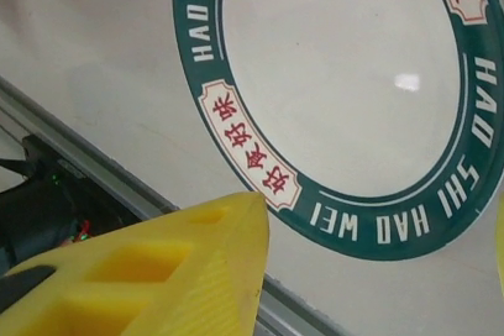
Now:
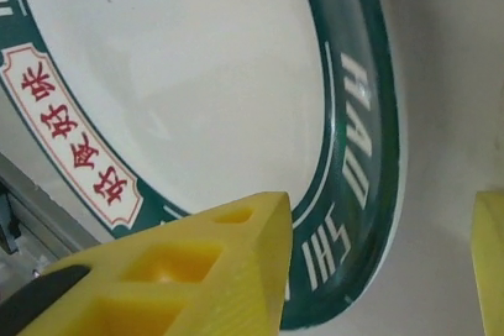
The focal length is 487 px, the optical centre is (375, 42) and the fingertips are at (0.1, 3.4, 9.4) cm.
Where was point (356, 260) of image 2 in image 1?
[482, 185]
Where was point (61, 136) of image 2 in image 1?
[238, 146]
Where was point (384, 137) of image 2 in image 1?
out of view
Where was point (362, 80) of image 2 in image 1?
[491, 69]
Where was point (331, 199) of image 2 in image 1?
[462, 152]
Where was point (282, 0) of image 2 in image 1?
[433, 33]
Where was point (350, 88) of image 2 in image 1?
[480, 76]
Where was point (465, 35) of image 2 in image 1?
out of view
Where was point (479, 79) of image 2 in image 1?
out of view
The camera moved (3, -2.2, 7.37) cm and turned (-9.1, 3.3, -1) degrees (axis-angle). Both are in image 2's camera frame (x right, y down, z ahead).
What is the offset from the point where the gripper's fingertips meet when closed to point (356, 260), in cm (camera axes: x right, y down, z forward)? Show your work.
Same point in image 1: (482, 185)
Lens distortion: small
With the camera's turn undone = (482, 185) rotated by (9.1, -3.3, 1) degrees = (448, 105)
Shift in y = 105 - 260 = -155 px
Pixels from centre = 105 - 42 = 63 px
Depth = (focal length * move down - pixels from centre * move ahead) / shift = (487 * (-2.2) - 63 * 7.37) / (-155) = (-1071.4 - 464.31) / (-155) = -1535.71 / (-155) = 9.9 cm
Right of the camera = (x - centre x) * depth / focal length = (356 - 375) * 9.9 / 487 = -0.4 cm
Down from the camera = (y - centre y) * depth / focal length = (260 - 42) * 9.9 / 487 = 4.4 cm
Offset = (right, down, depth) - fingertips = (-0.4, 4.4, 9.9) - (0.1, 3.4, 9.4) = (-0.5, 1.0, 0.5) cm
If I closed now, would that point be between the fingertips? maybe
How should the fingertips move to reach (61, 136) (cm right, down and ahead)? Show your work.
Same point in image 1: (238, 146)
Lens distortion: small
With the camera's turn undone = (238, 146) rotated by (9.1, -3.3, 1) degrees = (209, 66)
Shift in x = 209 - 61 = 148 px
Pixels from centre = 209 - 375 = -166 px
Depth = (focal length * move right - pixels from centre * move ahead) / shift = (487 * 3 - (-166) * 7.37) / 148 = (1461 - (-1223.42)) / 148 = 2684.42 / 148 = 18.1 cm
Right of the camera ~ -11.8 cm
Down from the camera ~ 3.6 cm
Offset = (right, down, depth) - fingertips = (-11.8, 3.6, 18.1) - (0.1, 3.4, 9.4) = (-11.9, 0.2, 8.7) cm
If I closed now, would that point be between the fingertips? no
